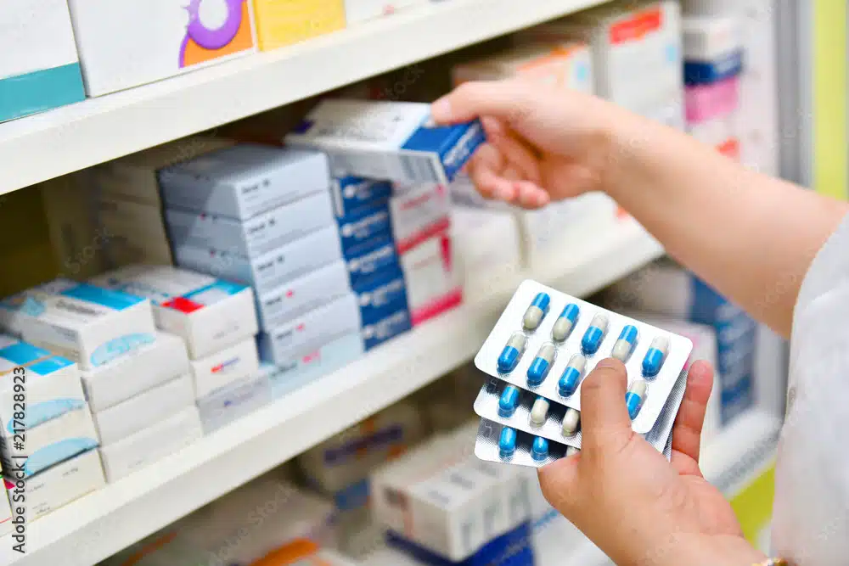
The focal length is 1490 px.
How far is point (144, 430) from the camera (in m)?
0.837
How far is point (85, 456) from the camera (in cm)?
81.3
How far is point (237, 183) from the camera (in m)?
0.856
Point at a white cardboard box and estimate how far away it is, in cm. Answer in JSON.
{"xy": [191, 305], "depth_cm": 85.3}
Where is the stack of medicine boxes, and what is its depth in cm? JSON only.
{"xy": [270, 249], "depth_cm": 88.4}
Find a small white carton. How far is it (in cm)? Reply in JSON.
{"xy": [253, 227], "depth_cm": 86.9}
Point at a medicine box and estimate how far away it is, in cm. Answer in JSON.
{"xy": [386, 141], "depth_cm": 89.7}
